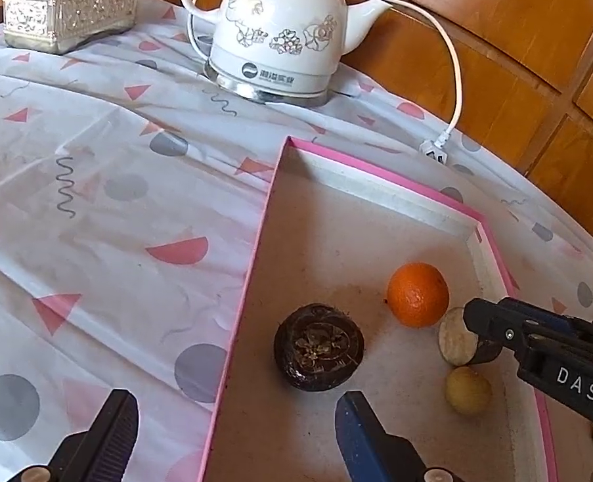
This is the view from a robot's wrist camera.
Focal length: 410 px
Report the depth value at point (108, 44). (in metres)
0.447 m, roughly.
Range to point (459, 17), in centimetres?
43.9 cm or so.
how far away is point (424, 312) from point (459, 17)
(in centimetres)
Looks like 42.3 cm.
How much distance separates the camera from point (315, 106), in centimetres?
The depth is 46.4 cm.
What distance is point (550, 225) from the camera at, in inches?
Roughly 18.3 in from the viewpoint.
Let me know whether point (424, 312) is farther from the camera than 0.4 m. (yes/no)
No
